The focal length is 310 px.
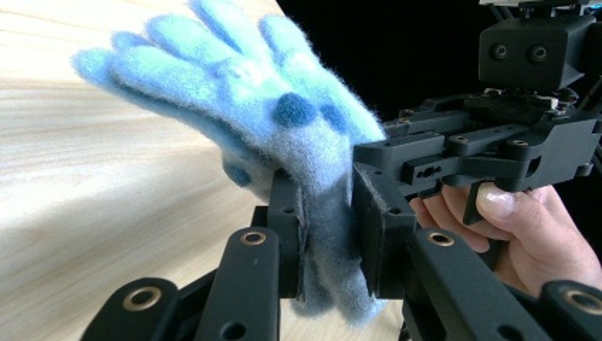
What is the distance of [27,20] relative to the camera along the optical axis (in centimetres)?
19.0

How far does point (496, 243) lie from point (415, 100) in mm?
372

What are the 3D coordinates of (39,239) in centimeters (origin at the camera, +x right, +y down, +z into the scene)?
(-12.3, 3.2, 14.4)

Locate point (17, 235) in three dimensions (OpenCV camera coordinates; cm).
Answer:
(-12.9, 2.9, 13.9)

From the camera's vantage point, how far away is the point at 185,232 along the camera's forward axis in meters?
0.200

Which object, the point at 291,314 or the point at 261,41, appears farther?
the point at 291,314

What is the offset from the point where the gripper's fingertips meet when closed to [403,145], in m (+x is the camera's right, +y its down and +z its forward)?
(0.031, -0.017, 0.007)

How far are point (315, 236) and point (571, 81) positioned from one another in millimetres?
161

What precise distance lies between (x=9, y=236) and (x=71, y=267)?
28 millimetres

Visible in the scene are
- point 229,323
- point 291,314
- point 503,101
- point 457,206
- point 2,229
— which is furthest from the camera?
point 291,314

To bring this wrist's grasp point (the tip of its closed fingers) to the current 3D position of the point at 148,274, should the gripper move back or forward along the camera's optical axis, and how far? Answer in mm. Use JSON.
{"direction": "forward", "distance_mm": 58}

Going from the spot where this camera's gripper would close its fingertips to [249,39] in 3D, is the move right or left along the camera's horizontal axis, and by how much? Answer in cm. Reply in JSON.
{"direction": "left", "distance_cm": 2.7}

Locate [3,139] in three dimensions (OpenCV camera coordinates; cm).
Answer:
(-14.8, -1.5, 15.2)

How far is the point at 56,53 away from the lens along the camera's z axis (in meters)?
0.193

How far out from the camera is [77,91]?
7.51 inches

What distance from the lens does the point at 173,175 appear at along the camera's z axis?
8.42 inches

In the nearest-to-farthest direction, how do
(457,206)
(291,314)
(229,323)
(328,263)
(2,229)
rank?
(229,323), (328,263), (2,229), (457,206), (291,314)

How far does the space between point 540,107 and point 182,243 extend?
0.214m

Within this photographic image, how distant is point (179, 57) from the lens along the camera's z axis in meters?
0.094

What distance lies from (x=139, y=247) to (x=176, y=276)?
0.027m

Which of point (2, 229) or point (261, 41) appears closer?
point (261, 41)

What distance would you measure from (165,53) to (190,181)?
14.3 centimetres

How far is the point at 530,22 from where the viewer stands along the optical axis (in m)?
0.163

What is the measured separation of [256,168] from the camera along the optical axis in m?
0.097

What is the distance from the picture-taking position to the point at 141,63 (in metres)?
0.085

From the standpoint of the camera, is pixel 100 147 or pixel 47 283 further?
pixel 100 147

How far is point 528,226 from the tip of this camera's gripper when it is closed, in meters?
0.121
